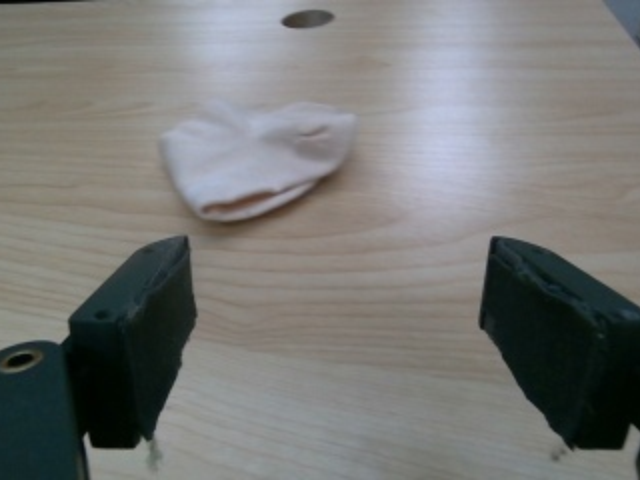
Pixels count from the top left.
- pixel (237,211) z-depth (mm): 202
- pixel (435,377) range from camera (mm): 149
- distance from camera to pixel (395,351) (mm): 156
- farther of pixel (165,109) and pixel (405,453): pixel (165,109)
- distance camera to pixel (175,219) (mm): 216
